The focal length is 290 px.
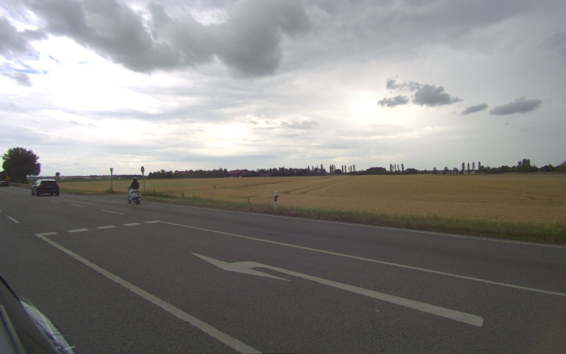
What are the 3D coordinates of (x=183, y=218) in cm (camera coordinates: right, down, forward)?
(-383, 166, 1180)

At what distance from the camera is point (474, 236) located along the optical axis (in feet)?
25.2

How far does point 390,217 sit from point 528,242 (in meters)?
4.49

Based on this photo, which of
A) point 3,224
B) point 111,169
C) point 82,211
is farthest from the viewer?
point 111,169

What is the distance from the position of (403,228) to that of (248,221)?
17.2 ft

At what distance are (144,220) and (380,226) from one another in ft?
28.3

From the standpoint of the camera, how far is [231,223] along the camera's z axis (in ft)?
34.0

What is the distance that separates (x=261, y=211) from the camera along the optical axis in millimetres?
13452

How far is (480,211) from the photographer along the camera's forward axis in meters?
12.6

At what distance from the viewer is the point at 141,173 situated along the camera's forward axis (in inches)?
1069

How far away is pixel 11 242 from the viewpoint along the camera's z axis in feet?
24.0

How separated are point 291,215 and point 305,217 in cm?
75

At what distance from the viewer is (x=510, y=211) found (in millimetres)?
12606

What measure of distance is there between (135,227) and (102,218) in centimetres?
327

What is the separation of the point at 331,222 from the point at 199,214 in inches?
242

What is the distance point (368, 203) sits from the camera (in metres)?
18.2

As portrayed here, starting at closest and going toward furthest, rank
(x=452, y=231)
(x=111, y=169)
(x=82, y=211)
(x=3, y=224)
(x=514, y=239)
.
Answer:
(x=514, y=239) → (x=452, y=231) → (x=3, y=224) → (x=82, y=211) → (x=111, y=169)

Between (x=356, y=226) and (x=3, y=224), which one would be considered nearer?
(x=356, y=226)

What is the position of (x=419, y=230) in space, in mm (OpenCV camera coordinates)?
(4120, 1541, 8602)

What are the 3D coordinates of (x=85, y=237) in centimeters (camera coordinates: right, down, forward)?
(-511, 159, 777)

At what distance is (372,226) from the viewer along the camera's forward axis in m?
9.50

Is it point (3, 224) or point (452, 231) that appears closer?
point (452, 231)

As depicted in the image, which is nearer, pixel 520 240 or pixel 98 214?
pixel 520 240
